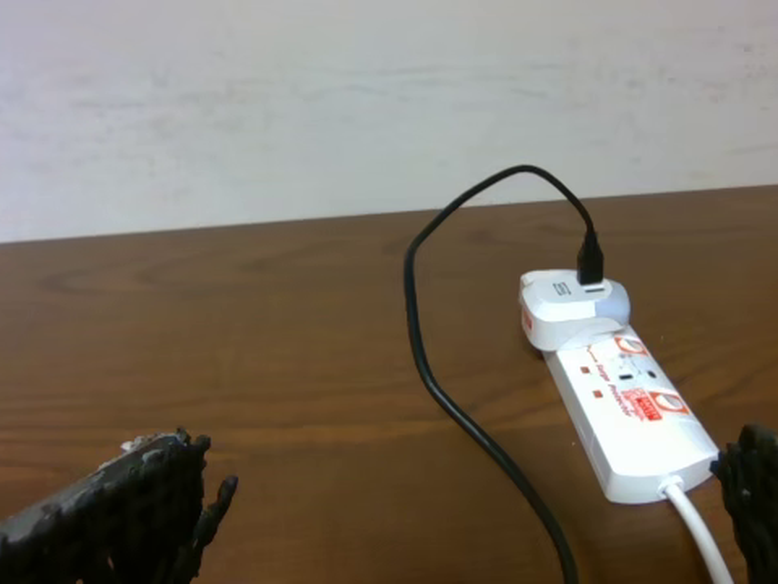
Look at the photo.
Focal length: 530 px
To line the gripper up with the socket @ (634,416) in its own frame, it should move 101 millimetres to the right and 117 millimetres down.
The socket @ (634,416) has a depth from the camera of 296 millimetres.
